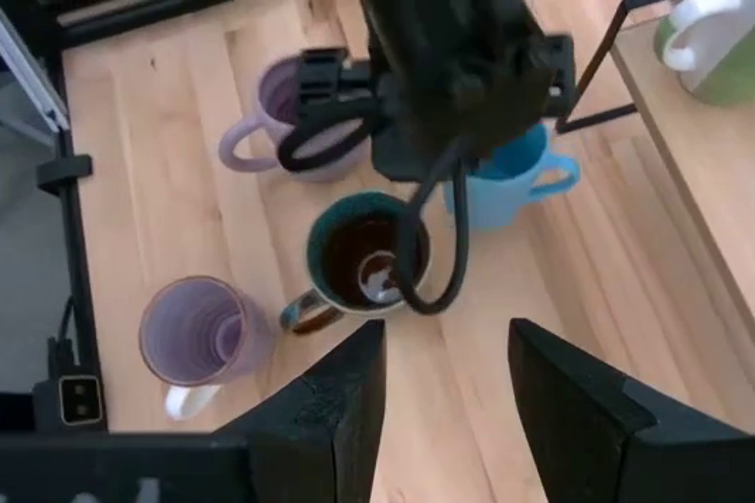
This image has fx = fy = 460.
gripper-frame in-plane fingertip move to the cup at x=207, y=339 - left by 0.20 m, down by 0.17 m
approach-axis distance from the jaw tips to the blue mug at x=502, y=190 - 0.26 m
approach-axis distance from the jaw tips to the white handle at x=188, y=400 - 0.20 m
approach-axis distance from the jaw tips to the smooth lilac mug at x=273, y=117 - 0.35 m
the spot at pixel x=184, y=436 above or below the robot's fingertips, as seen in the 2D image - below
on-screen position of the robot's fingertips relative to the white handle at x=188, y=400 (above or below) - above
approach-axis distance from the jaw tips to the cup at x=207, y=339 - 0.28 m
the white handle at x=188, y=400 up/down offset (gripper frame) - down by 0.18 m
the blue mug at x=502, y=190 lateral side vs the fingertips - right
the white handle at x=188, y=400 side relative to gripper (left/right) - left
